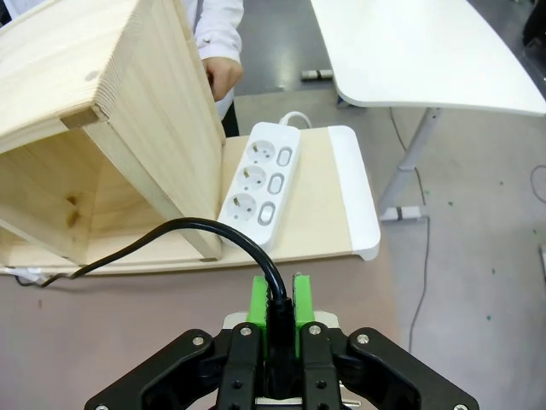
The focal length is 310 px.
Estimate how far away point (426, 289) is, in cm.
125.8
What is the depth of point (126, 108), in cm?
15.9
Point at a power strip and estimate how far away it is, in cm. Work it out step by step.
Pixel: (260, 184)
Edge pixels: (234, 174), (288, 191)
Apparent size = sqrt((288 - 234)^2 + (191 - 174)^2) = 57 px
True size: about 7.6 cm
Depth = focal length * true size / apparent size = 310 * 7.6 / 57 = 41.3 cm
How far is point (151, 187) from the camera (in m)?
0.205
